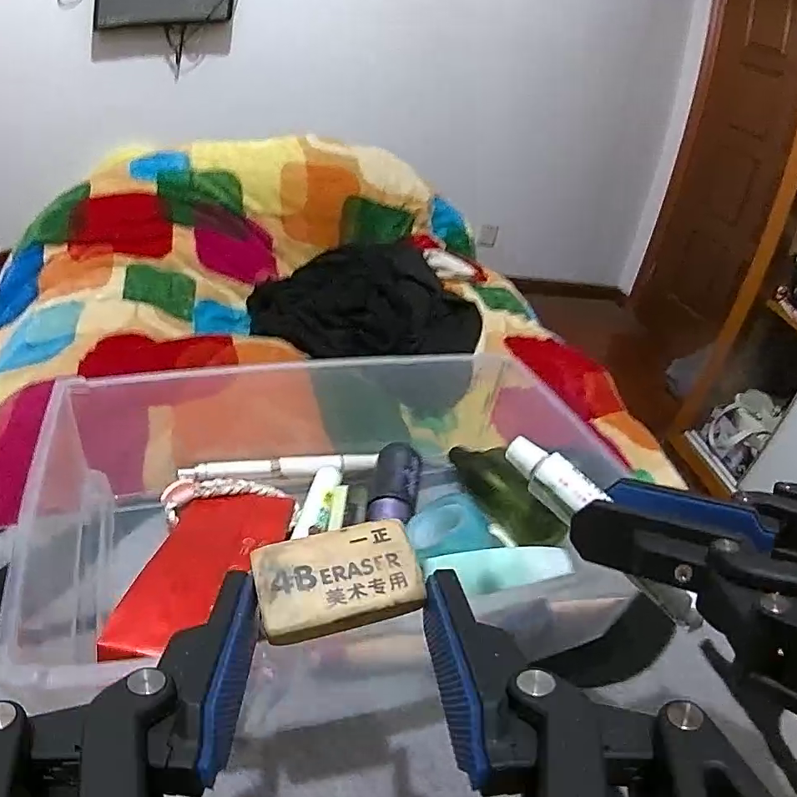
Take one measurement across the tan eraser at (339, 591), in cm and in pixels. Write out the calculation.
Physical span: about 2.4 cm
Opposite edges: (326, 532), (348, 628)
Span in pixels = sqrt((348 - 326)^2 + (628 - 532)^2) = 98 px
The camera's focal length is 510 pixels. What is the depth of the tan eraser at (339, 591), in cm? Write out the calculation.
Distance = focal length * physical span / span in pixels = 510 * 2.4 / 98 = 12.5 cm
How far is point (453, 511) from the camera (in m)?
0.228
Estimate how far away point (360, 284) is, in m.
0.668
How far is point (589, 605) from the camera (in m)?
0.179
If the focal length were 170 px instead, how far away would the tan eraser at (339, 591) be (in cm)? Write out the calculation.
Distance = focal length * physical span / span in pixels = 170 * 2.4 / 98 = 4.2 cm
